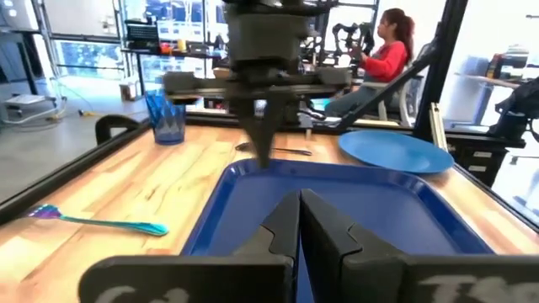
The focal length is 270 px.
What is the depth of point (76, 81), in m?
4.477
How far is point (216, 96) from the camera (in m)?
0.261
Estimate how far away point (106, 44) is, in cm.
416.5
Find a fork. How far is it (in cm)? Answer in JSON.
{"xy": [100, 220], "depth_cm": 34.8}
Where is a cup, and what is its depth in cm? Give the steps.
Position in the image: (168, 118)
Edge pixels: (150, 119), (184, 113)
Size in pixels = sqrt((184 - 150)**2 + (119 - 113)**2) = 35 px
Physical size ~ 7.3 cm
Distance = focal length * physical size / size in pixels = 270 * 7.3 / 35 = 56.3 cm
